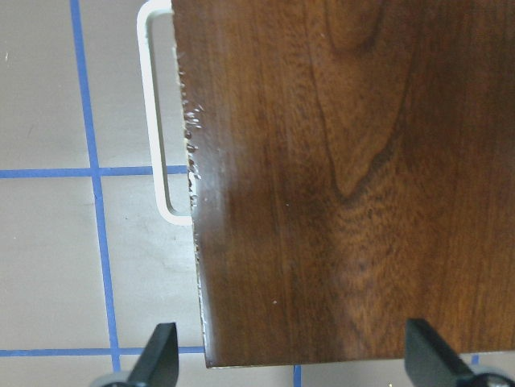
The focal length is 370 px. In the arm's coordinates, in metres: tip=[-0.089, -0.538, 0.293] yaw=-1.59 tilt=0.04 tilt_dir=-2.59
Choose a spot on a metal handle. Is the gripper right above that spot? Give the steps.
Metal handle: pixel (170, 214)
Where the gripper would land: (276, 263)
Offset right in the image ~ -0.080 m
Offset up in the image ~ 0.025 m
Image right, in the arm's axes = (cos(yaw), sin(yaw)) = (cos(-1.59), sin(-1.59)) = (-0.019, -1.000)
Image up, in the arm's axes = (-sin(yaw), cos(yaw)) = (1.000, -0.019)
Move = offset right * image right + offset up * image up = -0.080 * (-0.019, -1.000) + 0.025 * (1.000, -0.019) = (0.027, 0.080) m
Target = tip + move = (-0.089, -0.538) + (0.027, 0.080) = (-0.062, -0.458) m
Length of the move = sqrt(0.027**2 + 0.080**2) = 0.084 m
Lined up (within 0.02 m)? 0.084 >= 0.02, so no
